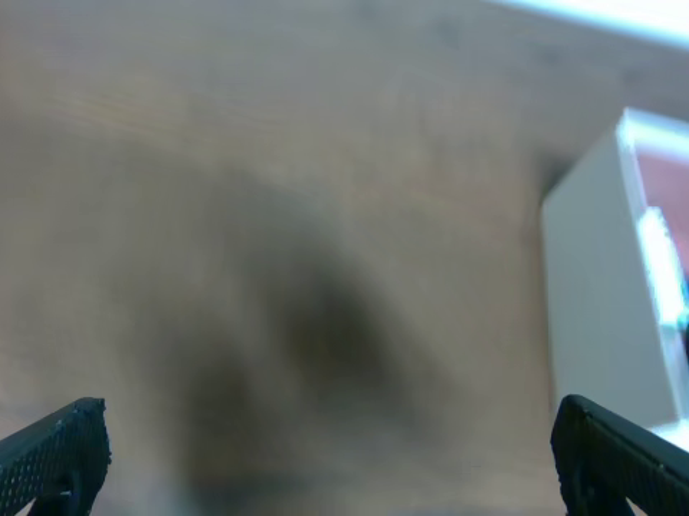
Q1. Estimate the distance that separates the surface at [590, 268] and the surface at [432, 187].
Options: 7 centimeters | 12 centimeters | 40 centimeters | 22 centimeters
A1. 12 centimeters

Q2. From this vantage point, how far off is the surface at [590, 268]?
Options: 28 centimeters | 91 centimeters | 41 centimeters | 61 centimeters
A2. 28 centimeters

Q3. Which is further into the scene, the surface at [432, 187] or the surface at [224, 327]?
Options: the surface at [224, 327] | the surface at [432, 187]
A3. the surface at [432, 187]

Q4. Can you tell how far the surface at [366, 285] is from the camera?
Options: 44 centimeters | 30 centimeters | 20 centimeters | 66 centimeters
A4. 30 centimeters

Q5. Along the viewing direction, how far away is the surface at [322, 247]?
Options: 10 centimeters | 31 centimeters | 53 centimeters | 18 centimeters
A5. 31 centimeters

